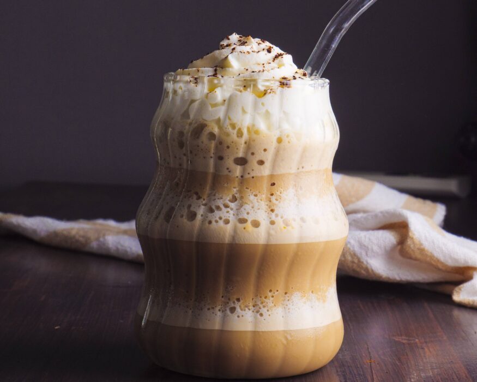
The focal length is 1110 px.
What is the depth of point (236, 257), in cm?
44.4
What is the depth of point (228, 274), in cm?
44.7
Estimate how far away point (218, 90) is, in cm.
44.6
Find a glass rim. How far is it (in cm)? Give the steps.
Position in the image: (297, 79)
Edges: (163, 76), (328, 81)
Apparent size = √((328 - 163)² + (81 - 76)²) = 165 px
Physical size ≈ 6.8 cm
Distance from the camera = focal length · physical size / apparent size = 1110 · 6.8 / 165 = 45.7 cm
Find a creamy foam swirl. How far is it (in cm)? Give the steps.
Position in the image: (245, 60)
Edges: (179, 69), (305, 71)
Apparent size = √((305 - 179)² + (71 - 69)²) = 126 px
Physical size ≈ 5.3 cm
Distance from the camera = focal length · physical size / apparent size = 1110 · 5.3 / 126 = 46.7 cm
